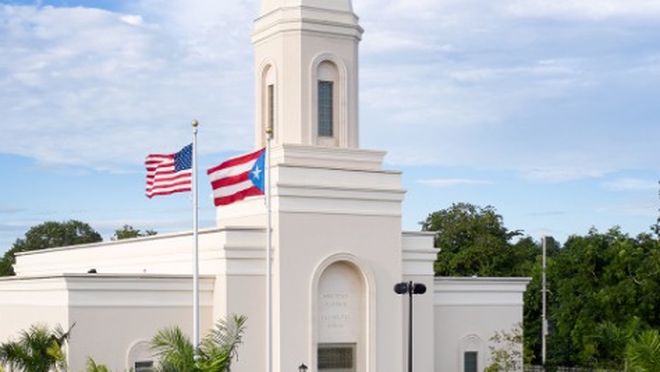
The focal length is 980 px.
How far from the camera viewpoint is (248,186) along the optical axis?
25.8 metres

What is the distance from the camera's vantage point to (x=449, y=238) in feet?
208

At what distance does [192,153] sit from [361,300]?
1050 cm

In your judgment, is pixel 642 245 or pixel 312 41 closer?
pixel 312 41

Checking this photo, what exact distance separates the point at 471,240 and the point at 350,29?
31.0 meters

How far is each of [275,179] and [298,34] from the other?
5.11 m

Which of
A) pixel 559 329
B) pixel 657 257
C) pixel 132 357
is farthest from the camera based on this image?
pixel 559 329

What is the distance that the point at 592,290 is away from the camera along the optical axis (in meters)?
47.2

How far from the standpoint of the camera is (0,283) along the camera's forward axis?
35.5 meters

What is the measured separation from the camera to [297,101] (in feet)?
108

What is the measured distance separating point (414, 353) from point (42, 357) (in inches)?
542

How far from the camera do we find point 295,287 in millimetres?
31221

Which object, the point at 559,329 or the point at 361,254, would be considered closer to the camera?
the point at 361,254

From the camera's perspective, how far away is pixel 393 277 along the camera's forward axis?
3297 centimetres

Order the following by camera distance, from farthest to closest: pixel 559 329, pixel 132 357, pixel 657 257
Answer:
pixel 559 329 > pixel 657 257 > pixel 132 357

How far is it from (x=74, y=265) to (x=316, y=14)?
1713 cm

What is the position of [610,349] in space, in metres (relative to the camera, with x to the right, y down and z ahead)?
(11.45, 6.66, 39.87)

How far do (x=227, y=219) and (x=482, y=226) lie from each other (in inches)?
1230

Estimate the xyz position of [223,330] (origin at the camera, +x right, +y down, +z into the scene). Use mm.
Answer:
(-3274, 4444, 29701)

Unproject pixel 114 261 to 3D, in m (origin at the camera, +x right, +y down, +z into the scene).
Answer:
(-8.59, 3.00, 38.67)

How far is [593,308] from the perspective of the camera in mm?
45471

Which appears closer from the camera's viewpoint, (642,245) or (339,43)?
(339,43)

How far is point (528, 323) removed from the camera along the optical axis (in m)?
60.1
